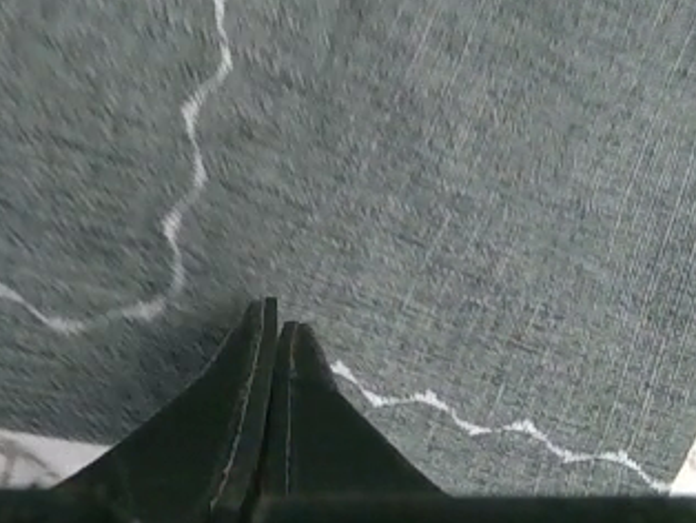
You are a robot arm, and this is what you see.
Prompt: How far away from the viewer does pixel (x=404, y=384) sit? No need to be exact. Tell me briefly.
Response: The range from the camera to pixel (x=404, y=384) is 189 millimeters.

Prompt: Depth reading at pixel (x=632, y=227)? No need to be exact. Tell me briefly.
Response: The estimated depth of pixel (x=632, y=227) from the camera is 202 millimeters.

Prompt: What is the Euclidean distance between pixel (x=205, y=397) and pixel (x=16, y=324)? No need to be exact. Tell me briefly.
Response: As the crow flies, pixel (x=205, y=397) to pixel (x=16, y=324) is 73 millimeters.

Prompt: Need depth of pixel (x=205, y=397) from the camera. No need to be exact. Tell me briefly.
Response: Along the camera's viewing axis, pixel (x=205, y=397) is 104 millimeters out.

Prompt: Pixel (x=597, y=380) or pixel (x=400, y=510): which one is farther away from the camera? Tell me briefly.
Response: Between pixel (x=597, y=380) and pixel (x=400, y=510), the object deeper in the scene is pixel (x=597, y=380).

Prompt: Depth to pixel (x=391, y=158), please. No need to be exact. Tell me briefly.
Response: Seen from the camera, pixel (x=391, y=158) lies at a depth of 175 millimeters.

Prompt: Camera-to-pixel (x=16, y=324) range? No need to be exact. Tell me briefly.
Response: Pixel (x=16, y=324) appears at a camera distance of 161 millimeters.

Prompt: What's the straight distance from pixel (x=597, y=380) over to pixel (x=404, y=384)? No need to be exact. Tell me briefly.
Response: The distance separating pixel (x=597, y=380) and pixel (x=404, y=384) is roughly 49 millimeters.

